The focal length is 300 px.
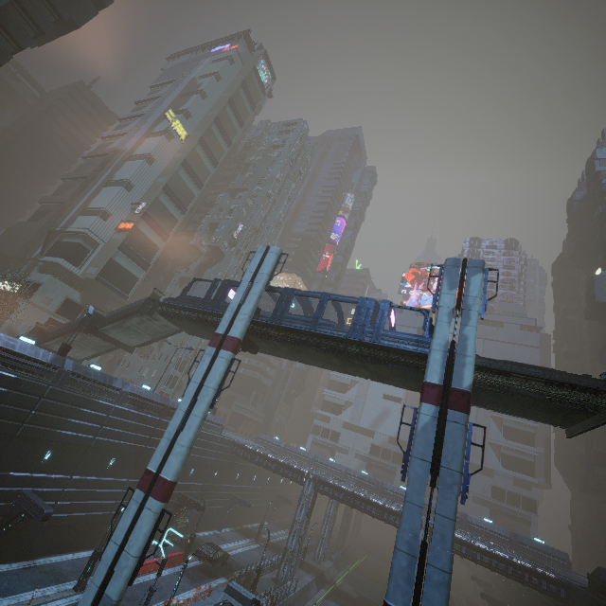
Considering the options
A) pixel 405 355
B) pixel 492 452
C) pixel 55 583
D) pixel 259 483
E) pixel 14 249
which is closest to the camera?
pixel 405 355

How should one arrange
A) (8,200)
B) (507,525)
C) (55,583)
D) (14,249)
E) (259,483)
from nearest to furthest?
(55,583) → (14,249) → (259,483) → (507,525) → (8,200)

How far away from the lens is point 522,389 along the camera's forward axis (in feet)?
50.1

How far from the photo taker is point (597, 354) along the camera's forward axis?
61906 mm

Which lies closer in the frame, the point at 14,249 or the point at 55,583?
the point at 55,583

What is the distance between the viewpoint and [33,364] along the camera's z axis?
2209 centimetres

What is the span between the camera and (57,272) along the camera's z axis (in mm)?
42531

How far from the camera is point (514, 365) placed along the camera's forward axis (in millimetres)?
15648

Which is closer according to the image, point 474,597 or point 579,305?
point 474,597

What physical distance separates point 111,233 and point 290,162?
45.8 metres

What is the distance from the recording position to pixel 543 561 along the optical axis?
38750 mm

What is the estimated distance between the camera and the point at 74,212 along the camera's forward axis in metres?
45.4

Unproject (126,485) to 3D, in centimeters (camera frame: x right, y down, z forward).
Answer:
(-1738, 1794, 2983)

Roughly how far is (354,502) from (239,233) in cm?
5013

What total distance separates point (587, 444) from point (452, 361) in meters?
62.6

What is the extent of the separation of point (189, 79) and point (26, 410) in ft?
215

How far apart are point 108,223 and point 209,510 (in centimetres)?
4304

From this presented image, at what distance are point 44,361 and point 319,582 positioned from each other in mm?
44522

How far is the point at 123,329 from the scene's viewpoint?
29.5 metres

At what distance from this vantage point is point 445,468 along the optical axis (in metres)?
13.3

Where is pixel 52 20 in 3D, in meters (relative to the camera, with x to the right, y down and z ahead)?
(-25.91, -29.24, 31.34)

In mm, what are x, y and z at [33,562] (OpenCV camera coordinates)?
(-20587, 19864, 23156)
